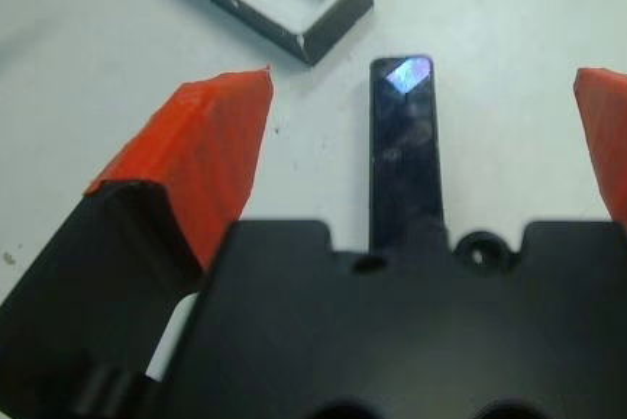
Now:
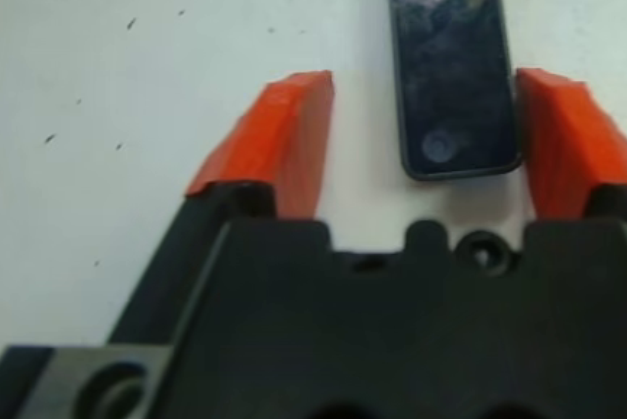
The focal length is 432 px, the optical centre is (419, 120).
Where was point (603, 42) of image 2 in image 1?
[512, 183]
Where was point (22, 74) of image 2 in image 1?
hidden
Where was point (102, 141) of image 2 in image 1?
hidden
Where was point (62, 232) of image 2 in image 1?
hidden
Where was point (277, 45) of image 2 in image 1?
[299, 178]
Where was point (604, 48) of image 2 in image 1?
[512, 187]
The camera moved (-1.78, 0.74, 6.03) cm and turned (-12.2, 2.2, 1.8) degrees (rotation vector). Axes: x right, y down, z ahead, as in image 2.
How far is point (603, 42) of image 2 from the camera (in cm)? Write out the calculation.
Same point in image 1: (512, 183)
Lens distortion: small
Corrected for the turn = (512, 183) rotated by (12.2, -2.2, -1.8) degrees = (495, 88)
Parallax in x = 495 − 603 = -108 px
Pixels from centre = 495 − 419 = 76 px
Depth = (focal length × move right − pixels from centre × move ahead) / parallax = (432 × (-1.78) − 76 × 6.03) / (-108) = (-768.96 − 458.28) / (-108) = -1227.24 / (-108) = 11.4 cm
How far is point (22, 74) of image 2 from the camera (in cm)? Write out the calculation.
Same point in image 1: hidden, so can't triangulate
Depth by eye ≈ 11.4 cm
